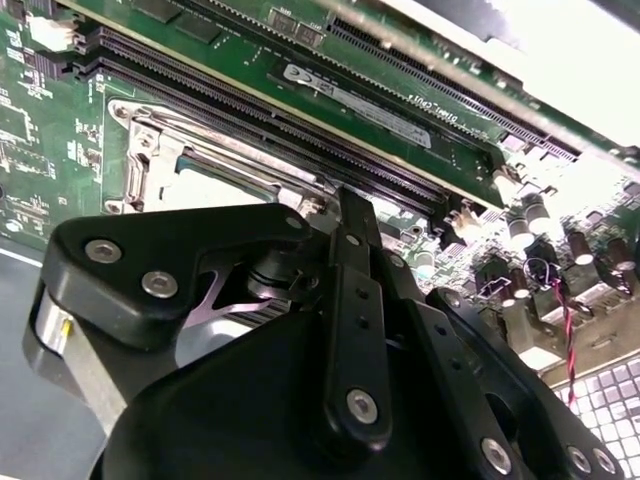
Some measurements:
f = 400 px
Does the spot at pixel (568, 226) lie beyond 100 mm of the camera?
yep
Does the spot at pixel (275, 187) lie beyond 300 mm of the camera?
nope
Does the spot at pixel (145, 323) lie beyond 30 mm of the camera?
yep
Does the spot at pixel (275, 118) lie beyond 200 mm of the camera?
nope
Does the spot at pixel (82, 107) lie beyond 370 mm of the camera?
nope
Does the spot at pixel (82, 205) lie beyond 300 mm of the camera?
nope
